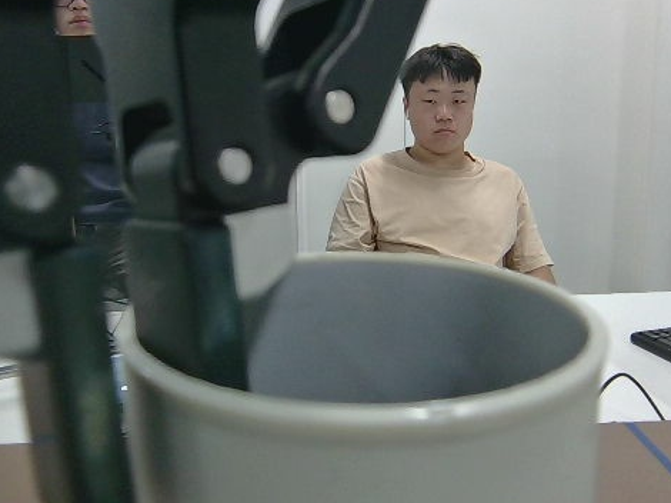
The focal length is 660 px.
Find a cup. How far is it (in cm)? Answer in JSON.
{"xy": [416, 413], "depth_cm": 8.4}
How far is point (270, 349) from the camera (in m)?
0.157
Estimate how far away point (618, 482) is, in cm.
56.7
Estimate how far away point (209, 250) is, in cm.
11.0
